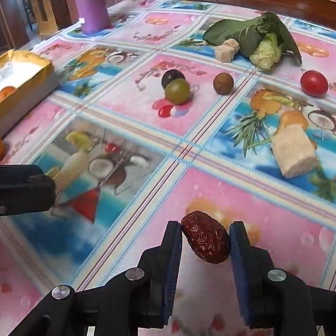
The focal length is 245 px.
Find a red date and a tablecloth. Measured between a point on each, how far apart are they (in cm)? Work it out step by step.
Red date: at (206, 237), depth: about 11.5 cm
Tablecloth: at (283, 202), depth: about 17.2 cm
Gap in the image plane: about 5.9 cm
Depth gap = 17.2 - 11.5 = 5.7 cm
Distance = sqrt(gap in the image plane^2 + depth gap^2) = sqrt(5.9^2 + 5.7^2) = 8.2 cm
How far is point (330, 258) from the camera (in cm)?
14.3
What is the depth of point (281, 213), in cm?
16.7
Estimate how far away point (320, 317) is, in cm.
6.2
